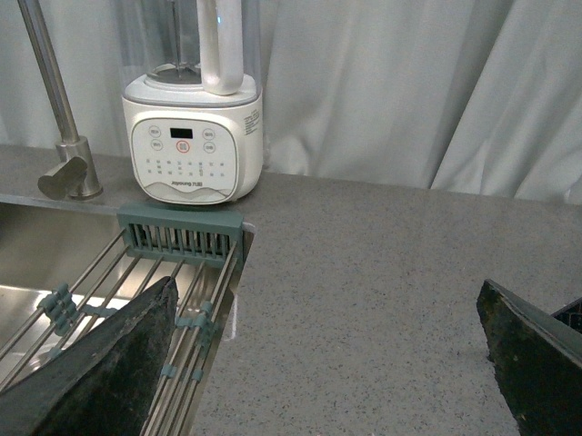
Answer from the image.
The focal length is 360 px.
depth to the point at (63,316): 439 mm
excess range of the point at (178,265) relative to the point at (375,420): 253 mm
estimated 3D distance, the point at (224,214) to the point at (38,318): 266 mm
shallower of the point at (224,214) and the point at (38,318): the point at (38,318)
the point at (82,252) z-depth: 607 mm
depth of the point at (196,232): 564 mm
